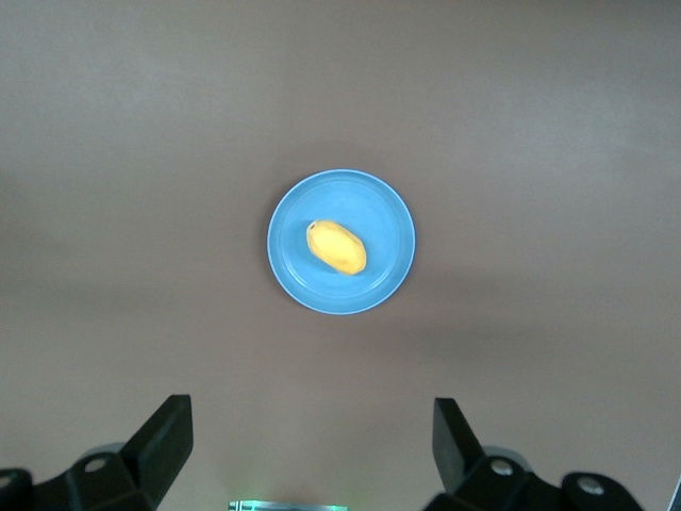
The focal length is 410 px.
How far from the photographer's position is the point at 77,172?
536mm

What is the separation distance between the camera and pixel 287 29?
0.52 meters

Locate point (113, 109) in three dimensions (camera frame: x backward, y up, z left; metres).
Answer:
(-0.523, 0.190, 0.294)

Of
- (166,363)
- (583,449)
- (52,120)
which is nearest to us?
(52,120)

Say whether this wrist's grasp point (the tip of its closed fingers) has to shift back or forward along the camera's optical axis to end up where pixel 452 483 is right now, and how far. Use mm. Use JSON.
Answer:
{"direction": "back", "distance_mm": 43}

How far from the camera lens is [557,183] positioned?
579 mm

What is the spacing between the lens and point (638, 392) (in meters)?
0.65

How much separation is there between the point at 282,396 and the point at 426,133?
434mm

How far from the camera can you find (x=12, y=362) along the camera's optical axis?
58.4cm

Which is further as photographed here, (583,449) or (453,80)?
(583,449)

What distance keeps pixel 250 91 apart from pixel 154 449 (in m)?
0.49

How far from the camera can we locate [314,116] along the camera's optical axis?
54.0 centimetres

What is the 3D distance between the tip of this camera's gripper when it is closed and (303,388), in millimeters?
480

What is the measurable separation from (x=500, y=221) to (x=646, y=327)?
296 mm

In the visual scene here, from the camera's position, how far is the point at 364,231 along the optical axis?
0.57 m

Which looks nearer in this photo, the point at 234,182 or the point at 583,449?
the point at 234,182

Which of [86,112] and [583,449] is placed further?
[583,449]

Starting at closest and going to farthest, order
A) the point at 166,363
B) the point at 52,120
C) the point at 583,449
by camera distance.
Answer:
the point at 52,120
the point at 166,363
the point at 583,449

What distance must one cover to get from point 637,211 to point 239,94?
584mm

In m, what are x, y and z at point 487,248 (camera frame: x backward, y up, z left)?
(-0.592, 0.012, -0.208)

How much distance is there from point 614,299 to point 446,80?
413 millimetres

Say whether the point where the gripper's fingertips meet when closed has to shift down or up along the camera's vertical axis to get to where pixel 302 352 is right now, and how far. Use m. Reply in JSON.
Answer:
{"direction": "down", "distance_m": 0.082}

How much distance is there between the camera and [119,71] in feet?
1.69

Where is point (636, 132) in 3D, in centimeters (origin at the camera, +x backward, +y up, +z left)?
(-57.1, 17.4, -41.1)

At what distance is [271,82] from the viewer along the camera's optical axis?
20.78 inches

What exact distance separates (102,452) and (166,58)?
0.53m

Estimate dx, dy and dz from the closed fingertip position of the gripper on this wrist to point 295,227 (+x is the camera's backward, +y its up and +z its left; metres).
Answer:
(-0.396, 0.100, 0.054)
